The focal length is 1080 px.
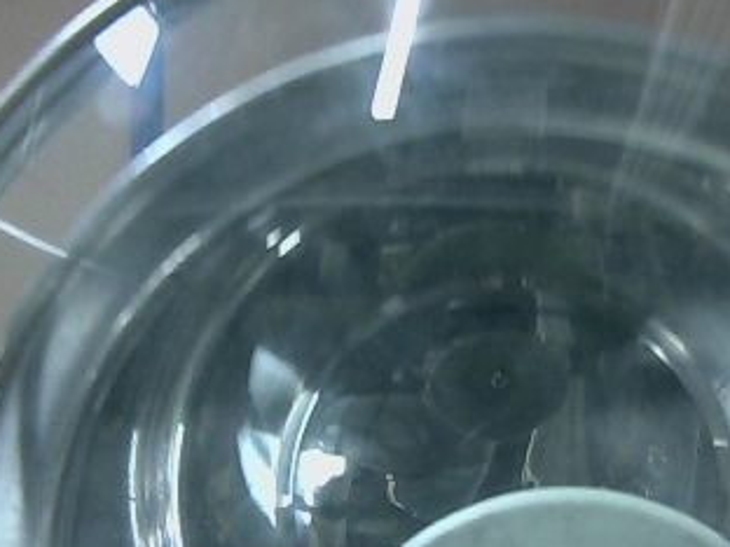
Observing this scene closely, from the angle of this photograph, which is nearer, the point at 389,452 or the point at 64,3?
the point at 389,452

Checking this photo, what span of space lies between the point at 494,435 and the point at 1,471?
114 millimetres

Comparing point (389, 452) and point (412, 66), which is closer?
point (412, 66)

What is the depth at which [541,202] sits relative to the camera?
0.805 feet

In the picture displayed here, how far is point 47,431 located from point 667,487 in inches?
5.81

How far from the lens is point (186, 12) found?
0.669ft

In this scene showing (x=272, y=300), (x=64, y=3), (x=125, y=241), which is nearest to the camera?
(x=125, y=241)

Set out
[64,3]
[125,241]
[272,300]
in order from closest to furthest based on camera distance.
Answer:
[125,241] < [272,300] < [64,3]

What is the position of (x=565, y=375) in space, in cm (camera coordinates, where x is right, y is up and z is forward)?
(5.0, -2.5, 26.7)

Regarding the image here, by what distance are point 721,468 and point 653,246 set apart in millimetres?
62

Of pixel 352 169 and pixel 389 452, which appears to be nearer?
pixel 352 169

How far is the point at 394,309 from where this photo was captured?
26.1 cm

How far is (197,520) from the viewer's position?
256mm

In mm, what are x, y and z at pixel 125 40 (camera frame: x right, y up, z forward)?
(-42, 40, 200)

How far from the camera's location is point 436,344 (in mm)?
265

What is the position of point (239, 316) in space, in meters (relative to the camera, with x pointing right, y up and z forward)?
(-0.028, -0.010, 0.247)

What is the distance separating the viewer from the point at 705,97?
21.6 centimetres

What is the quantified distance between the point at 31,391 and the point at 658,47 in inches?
5.53

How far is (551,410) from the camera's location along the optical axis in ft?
0.876

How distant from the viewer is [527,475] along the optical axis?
0.266 metres

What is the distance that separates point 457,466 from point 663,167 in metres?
0.089

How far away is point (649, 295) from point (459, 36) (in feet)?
0.258

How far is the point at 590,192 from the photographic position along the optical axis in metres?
0.240
